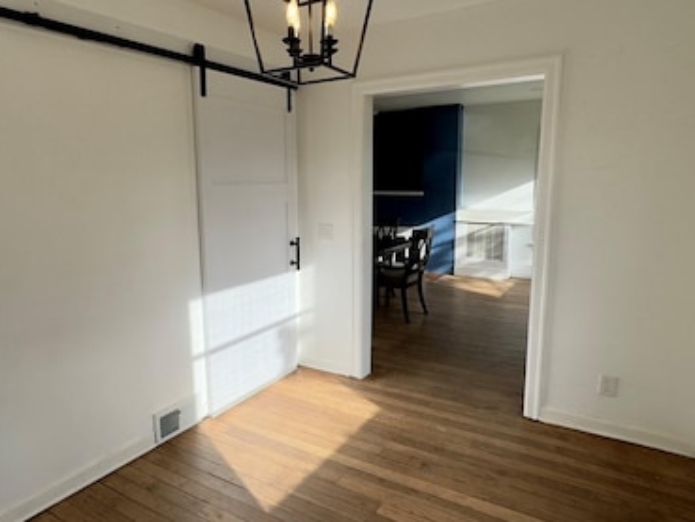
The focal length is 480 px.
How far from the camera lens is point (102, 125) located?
2.25m

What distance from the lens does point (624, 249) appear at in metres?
2.62

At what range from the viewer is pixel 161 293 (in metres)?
2.63

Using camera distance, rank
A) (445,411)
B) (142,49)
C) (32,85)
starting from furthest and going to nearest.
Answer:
(445,411)
(142,49)
(32,85)

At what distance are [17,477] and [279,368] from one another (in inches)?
70.6

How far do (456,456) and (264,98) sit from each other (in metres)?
2.47

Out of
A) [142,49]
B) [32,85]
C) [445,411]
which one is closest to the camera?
[32,85]

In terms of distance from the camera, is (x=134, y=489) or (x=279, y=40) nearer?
(x=134, y=489)

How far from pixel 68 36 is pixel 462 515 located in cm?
275

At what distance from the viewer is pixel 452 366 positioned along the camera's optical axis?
152 inches

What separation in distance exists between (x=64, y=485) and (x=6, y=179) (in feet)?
4.72

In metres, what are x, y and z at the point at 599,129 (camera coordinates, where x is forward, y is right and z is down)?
(2.58, 1.34, -0.70)

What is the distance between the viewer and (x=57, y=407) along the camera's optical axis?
2198 millimetres

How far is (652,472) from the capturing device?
2.47m

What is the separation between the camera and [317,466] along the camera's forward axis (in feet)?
8.22

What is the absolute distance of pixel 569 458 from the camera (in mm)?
2593

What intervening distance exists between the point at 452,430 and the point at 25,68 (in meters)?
2.83

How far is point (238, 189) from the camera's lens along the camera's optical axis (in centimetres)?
301

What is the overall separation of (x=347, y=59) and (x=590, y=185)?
68.2 inches

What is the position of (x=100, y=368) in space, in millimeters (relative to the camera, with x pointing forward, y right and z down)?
(2368, -1241, 538)

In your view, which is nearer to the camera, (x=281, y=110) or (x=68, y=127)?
(x=68, y=127)

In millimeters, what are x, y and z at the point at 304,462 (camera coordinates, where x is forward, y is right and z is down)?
(2538, -233, 1067)

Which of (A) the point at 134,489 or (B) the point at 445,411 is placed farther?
(B) the point at 445,411
